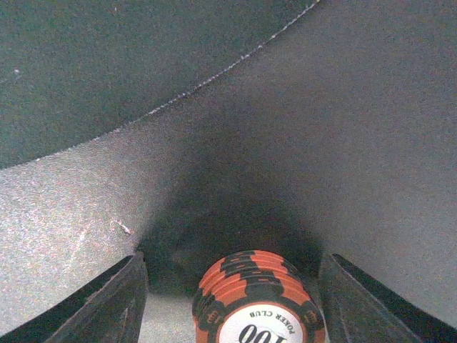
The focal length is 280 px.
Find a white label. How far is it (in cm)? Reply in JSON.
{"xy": [262, 323], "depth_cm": 7.7}
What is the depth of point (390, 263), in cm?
9.9
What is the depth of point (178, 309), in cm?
10.1
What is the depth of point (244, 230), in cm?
9.5
